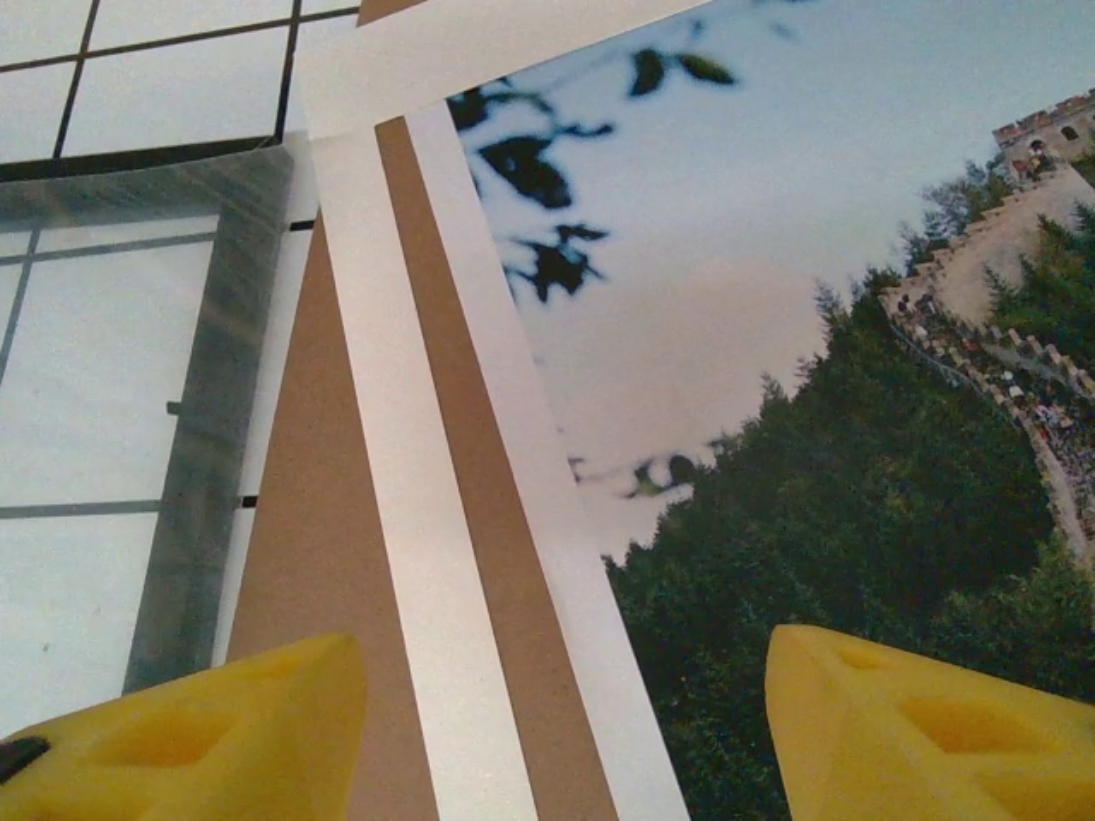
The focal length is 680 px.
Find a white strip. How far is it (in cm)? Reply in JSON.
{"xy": [609, 683], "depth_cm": 17.5}
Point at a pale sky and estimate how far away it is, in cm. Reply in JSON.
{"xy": [777, 183], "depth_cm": 21.2}
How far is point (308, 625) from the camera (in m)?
0.194
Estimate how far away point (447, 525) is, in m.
0.196
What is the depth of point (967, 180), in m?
0.201
